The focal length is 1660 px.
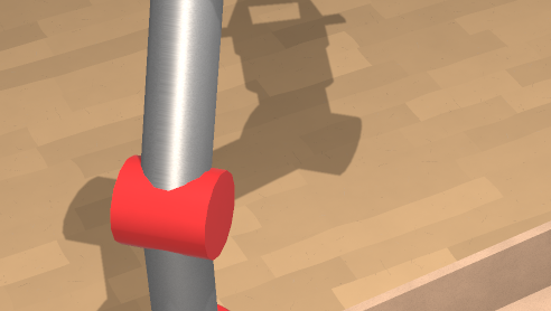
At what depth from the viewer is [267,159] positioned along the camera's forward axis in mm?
1708

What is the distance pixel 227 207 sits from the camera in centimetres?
137.7

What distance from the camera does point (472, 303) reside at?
148.9cm

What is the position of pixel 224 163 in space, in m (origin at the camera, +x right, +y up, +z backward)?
(-0.052, -0.009, -1.705)

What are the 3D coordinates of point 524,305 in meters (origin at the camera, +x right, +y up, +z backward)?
(0.229, -0.139, -1.515)

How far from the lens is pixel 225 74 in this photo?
1.830m

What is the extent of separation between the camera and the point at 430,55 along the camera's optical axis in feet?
6.047

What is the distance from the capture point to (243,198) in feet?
5.445

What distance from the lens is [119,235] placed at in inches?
53.46

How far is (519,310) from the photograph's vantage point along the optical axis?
1.511m

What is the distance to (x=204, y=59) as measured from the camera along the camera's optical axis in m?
1.312
